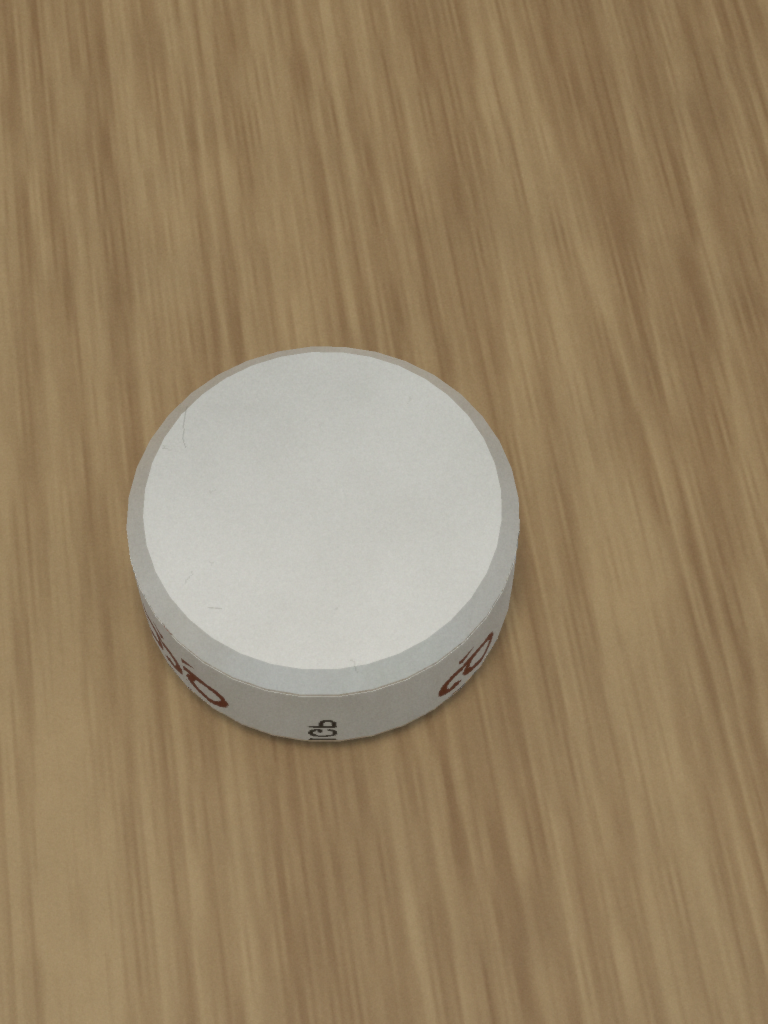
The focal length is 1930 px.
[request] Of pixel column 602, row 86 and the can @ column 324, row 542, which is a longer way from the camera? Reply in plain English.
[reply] When pixel column 602, row 86 and the can @ column 324, row 542 are compared by camera distance, the farther is pixel column 602, row 86.
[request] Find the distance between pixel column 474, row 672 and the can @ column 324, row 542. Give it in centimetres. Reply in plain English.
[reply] The estimated distance from the can @ column 324, row 542 to pixel column 474, row 672 is 4.8 cm.
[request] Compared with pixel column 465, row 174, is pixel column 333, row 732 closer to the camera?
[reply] Yes.
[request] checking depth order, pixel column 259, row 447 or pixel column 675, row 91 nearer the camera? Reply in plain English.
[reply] For pixel column 259, row 447 versus pixel column 675, row 91, closer to the camera is pixel column 259, row 447.
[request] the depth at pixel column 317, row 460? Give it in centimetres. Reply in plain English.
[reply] The z-distance from the camera to pixel column 317, row 460 is 41.9 cm.
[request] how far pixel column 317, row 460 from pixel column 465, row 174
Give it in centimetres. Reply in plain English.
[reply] Going straight from pixel column 317, row 460 to pixel column 465, row 174 covers 11.5 cm.
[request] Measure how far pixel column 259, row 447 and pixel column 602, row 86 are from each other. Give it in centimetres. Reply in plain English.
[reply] Measured point to point, pixel column 259, row 447 and pixel column 602, row 86 are 15.9 cm apart.
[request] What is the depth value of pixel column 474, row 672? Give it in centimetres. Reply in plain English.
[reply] Pixel column 474, row 672 sits 42.9 cm from the camera.
